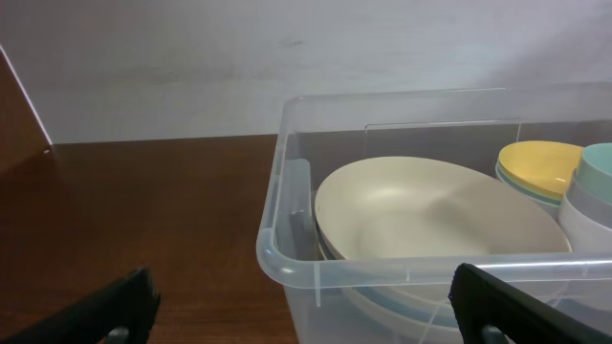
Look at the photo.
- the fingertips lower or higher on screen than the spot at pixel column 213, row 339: higher
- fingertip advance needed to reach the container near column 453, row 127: 31 centimeters
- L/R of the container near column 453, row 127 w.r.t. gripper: right
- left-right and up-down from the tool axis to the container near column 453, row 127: right 19 centimeters / down 5 centimeters
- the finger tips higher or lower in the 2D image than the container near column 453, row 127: lower
